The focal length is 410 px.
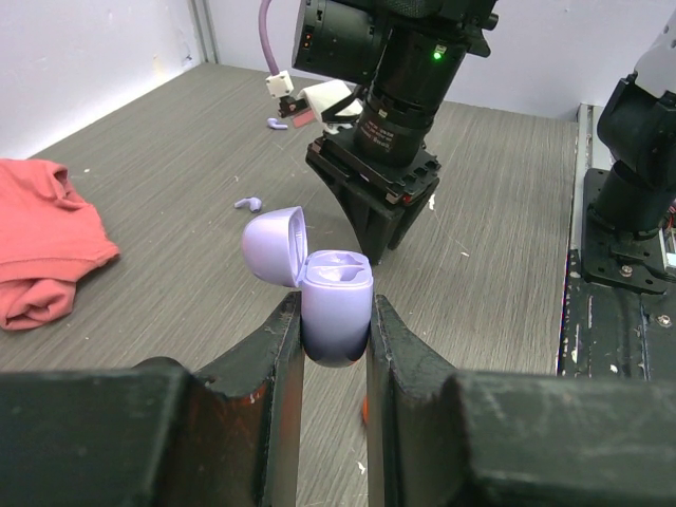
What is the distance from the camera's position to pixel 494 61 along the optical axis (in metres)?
0.663

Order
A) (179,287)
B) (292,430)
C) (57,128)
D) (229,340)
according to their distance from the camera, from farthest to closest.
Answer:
(57,128)
(179,287)
(229,340)
(292,430)

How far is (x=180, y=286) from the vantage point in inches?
15.69

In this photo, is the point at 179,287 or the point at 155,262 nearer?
the point at 179,287

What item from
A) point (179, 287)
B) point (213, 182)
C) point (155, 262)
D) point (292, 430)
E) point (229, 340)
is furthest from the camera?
point (213, 182)

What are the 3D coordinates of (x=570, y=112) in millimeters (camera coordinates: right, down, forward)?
(384, -236, 677)

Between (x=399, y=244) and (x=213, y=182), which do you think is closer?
(x=399, y=244)

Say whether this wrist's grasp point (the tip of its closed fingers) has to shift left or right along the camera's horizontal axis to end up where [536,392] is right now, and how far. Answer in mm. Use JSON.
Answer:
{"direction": "right", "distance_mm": 18}

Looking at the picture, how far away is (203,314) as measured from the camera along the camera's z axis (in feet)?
1.225

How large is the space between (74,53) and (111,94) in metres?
0.083

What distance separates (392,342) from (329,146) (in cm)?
27.9

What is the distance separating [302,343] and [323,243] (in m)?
0.315

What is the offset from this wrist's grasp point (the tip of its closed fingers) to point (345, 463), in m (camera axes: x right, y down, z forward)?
(0.007, 0.124, 0.130)

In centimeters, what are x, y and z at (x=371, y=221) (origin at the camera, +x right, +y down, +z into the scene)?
(3.0, -3.1, 37.5)

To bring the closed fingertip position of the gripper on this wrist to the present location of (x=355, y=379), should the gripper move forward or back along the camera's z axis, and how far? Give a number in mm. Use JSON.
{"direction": "forward", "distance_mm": 175}

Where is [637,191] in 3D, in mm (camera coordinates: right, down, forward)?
(287, -61, 392)

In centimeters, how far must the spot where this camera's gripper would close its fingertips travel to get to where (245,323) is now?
23.3

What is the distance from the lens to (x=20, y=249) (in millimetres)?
377

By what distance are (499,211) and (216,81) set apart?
0.572 metres

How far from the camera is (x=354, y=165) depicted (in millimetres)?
344

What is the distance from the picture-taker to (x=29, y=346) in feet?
1.153

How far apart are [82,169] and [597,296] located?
0.628 m

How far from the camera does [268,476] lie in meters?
0.072

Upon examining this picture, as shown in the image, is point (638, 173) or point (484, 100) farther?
point (484, 100)

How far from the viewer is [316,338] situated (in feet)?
0.394

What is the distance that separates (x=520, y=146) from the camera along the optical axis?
1.887 feet

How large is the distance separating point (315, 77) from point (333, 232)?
0.444 m
